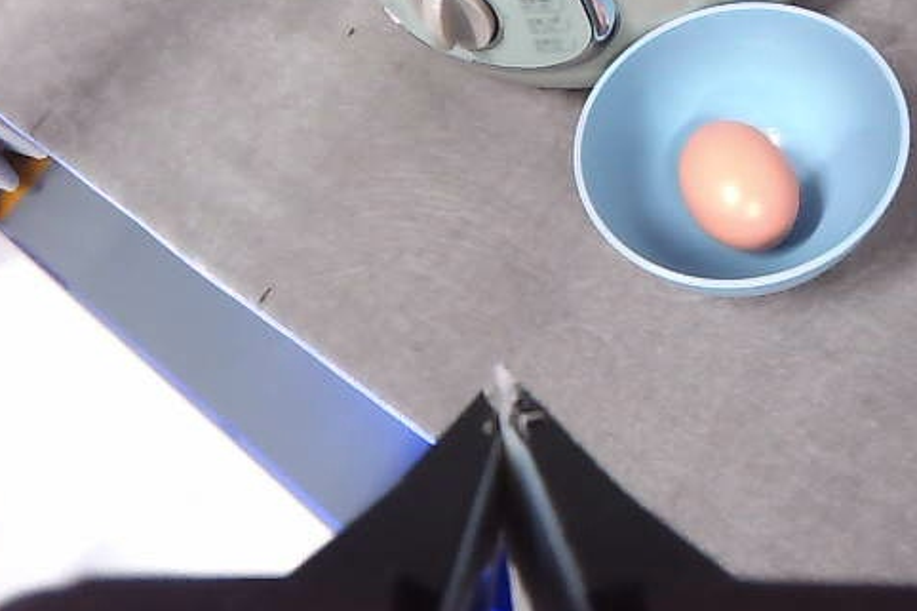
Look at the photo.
### Depth reading at the egg at column 735, row 183?
Depth: 12.9 inches.

### The egg at column 735, row 183 less wide than 5 inches? Reply YES or NO.
YES

